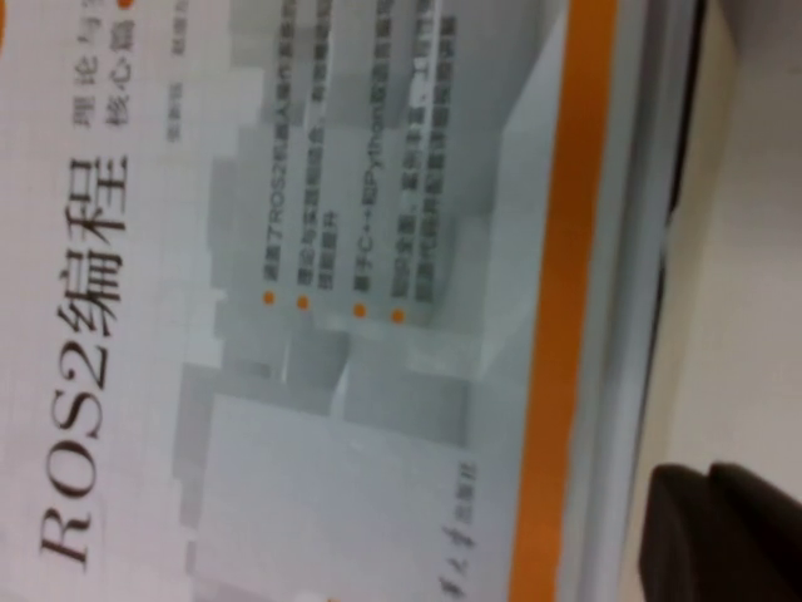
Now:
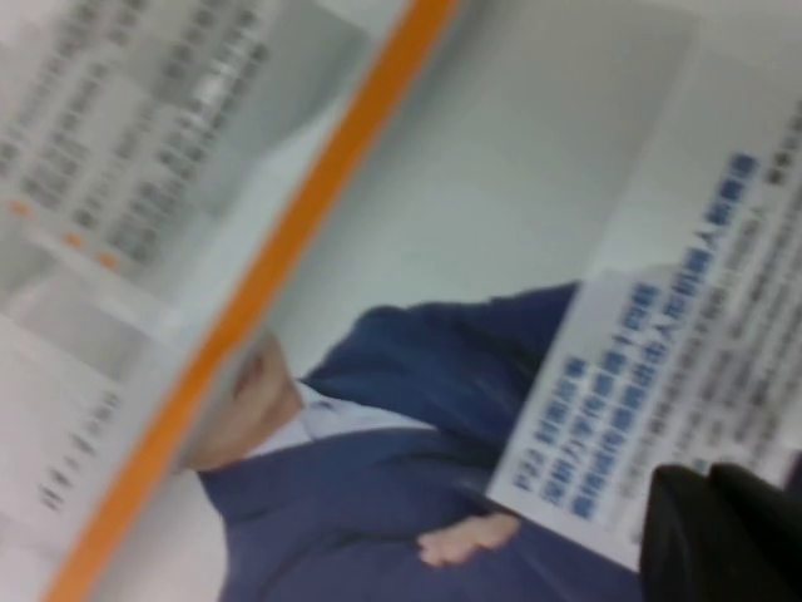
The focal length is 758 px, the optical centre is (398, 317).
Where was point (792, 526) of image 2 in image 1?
on the gripper
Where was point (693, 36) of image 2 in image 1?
out of view
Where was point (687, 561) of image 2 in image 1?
on the gripper
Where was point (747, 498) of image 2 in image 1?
on the gripper
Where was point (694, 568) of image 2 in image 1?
on the gripper
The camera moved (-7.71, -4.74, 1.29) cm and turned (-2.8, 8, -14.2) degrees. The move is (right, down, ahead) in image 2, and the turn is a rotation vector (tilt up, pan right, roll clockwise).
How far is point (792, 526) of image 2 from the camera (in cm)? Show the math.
In image 1: it moves with the camera, so can't triangulate
Depth: about 9.5 cm
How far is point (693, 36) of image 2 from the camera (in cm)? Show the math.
In image 1: out of view, so can't triangulate
Depth: about 15.4 cm
